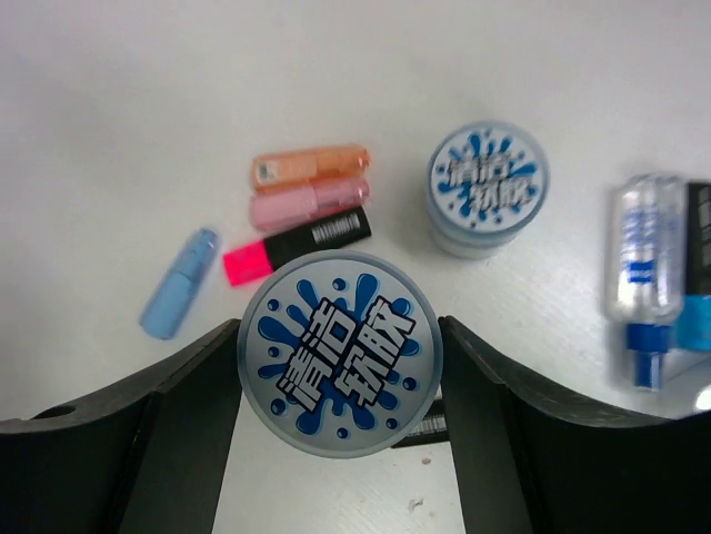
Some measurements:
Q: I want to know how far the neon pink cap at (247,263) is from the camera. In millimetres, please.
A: Its depth is about 304 millimetres.
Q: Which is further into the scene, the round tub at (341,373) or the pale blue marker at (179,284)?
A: The pale blue marker is farther.
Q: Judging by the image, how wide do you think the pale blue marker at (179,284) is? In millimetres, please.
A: Approximately 25 millimetres.
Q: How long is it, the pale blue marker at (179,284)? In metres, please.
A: close to 0.086 metres
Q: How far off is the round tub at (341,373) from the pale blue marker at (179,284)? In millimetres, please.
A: roughly 220 millimetres
